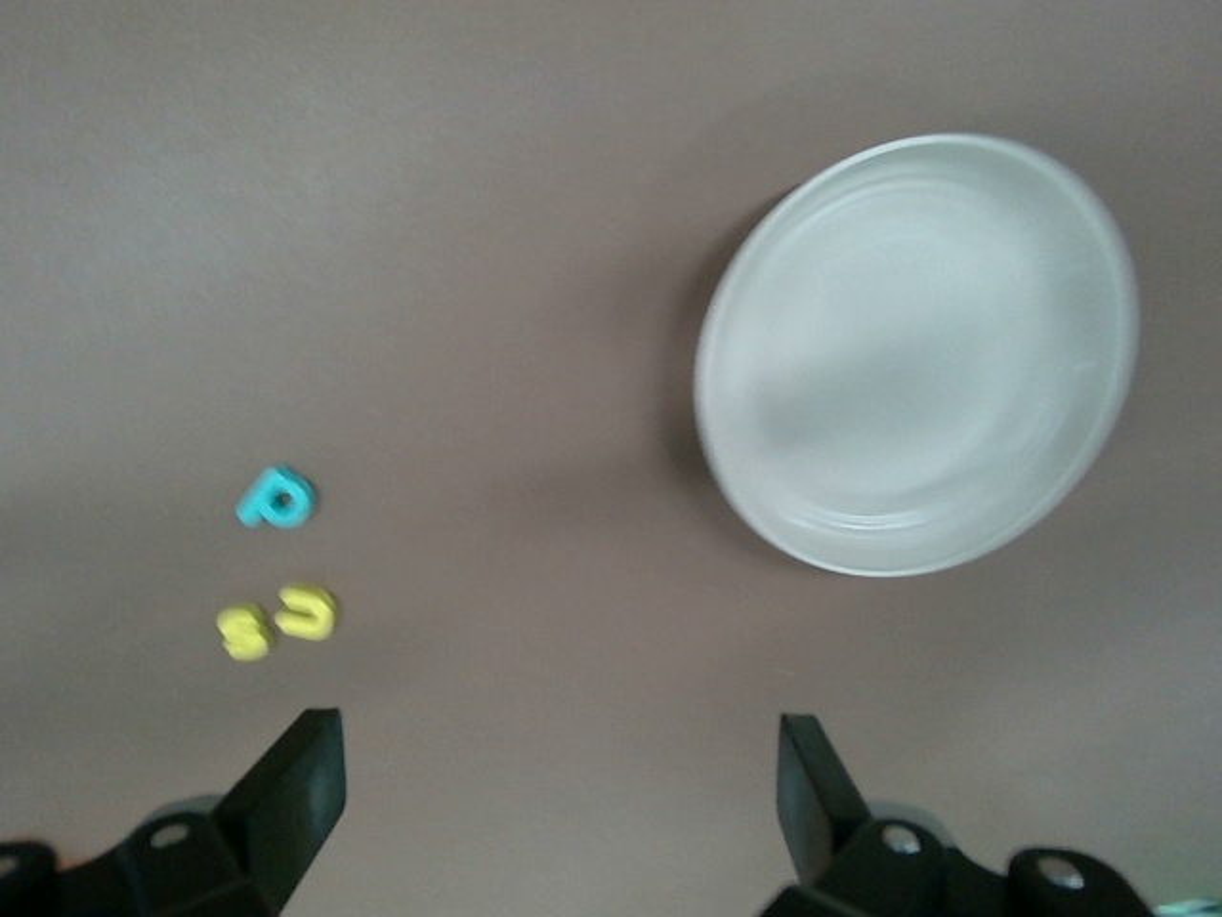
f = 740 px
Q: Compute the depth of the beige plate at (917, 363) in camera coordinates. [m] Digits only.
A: 0.344
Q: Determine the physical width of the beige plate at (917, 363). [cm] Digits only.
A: 20.2
